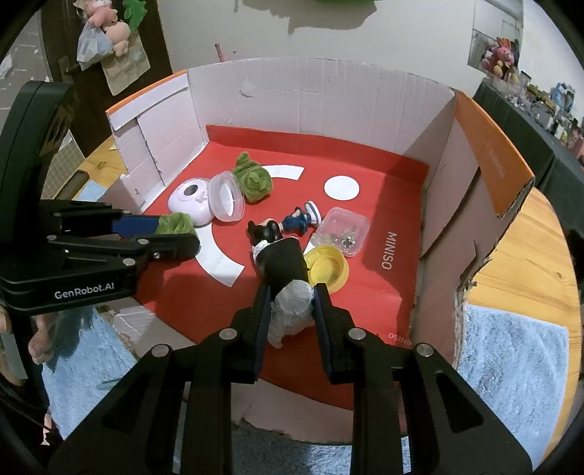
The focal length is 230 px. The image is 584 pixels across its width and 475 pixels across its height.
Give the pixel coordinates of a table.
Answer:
(529, 234)

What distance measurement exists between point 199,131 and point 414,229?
26.7cm

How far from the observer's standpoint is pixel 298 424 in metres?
0.084

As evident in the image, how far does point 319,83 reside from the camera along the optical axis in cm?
16.7

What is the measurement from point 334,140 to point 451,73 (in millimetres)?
1087

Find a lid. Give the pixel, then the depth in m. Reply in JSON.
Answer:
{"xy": [329, 265], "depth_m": 0.138}

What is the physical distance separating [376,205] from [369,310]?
0.310ft

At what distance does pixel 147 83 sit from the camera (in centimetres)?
97.0

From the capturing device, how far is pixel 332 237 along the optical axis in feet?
0.519

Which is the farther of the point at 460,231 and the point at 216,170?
the point at 216,170

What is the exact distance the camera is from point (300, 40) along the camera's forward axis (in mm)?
814

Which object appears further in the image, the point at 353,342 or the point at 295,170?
the point at 295,170

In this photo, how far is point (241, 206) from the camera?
182 mm

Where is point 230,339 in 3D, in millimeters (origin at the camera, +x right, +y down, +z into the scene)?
(-21, 38, 71)

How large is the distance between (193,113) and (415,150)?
25.0 centimetres

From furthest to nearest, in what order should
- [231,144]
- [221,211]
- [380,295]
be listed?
1. [231,144]
2. [221,211]
3. [380,295]

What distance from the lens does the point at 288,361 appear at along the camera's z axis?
11.3cm

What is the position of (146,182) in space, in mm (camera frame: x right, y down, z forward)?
(-157, -55, 205)

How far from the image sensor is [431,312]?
0.106 metres
